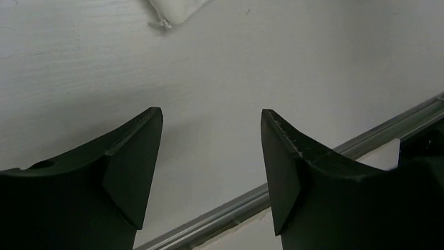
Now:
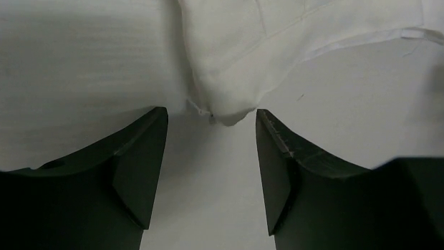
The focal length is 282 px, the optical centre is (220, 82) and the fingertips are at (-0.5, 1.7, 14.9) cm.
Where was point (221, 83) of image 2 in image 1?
out of view
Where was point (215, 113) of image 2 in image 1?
[169, 18]
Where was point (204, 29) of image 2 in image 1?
out of view
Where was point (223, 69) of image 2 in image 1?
out of view
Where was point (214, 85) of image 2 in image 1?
out of view
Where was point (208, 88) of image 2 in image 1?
out of view
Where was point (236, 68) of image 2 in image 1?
out of view
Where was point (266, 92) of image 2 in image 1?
[206, 0]
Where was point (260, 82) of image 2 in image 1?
out of view
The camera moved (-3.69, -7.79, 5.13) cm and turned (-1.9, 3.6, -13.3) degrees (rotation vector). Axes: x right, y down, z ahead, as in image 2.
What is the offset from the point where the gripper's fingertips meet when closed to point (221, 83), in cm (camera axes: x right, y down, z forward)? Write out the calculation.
In image 1: out of view, so can't triangulate
Depth by eye ≈ 14.6 cm
Right of the camera = (x - centre x) * depth / focal length = (221 - 220) * 14.6 / 282 = 0.1 cm
Down from the camera = (y - centre y) * depth / focal length = (83 - 82) * 14.6 / 282 = 0.1 cm
Offset = (right, down, depth) - fingertips = (0.1, 0.1, 14.6) - (-0.5, 1.7, 14.9) = (0.6, -1.6, -0.3) cm
Between the fingers? maybe
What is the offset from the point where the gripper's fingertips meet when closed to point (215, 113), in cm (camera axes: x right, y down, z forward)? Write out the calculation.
In image 1: (169, 18)
Lens distortion: small
Without the rotation = (169, 18) rotated by (1.9, -3.6, 13.3) degrees = (168, -5)
Disparity in y = -5 - 113 = -118 px
Pixels from centre = -5 - 82 = -87 px
Depth = (focal length * move down - pixels from centre * move ahead) / disparity = (282 * (-7.79) - (-87) * 5.13) / (-118) = (-2196.78 - (-446.31)) / (-118) = -1750.47 / (-118) = 14.8 cm
Right of the camera = (x - centre x) * depth / focal length = (215 - 220) * 14.8 / 282 = -0.3 cm
Down from the camera = (y - centre y) * depth / focal length = (113 - 82) * 14.8 / 282 = 1.6 cm
Offset = (right, down, depth) - fingertips = (-0.3, 1.6, 14.8) - (-0.5, 1.7, 14.9) = (0.2, -0.1, -0.1) cm
Between the fingers? yes
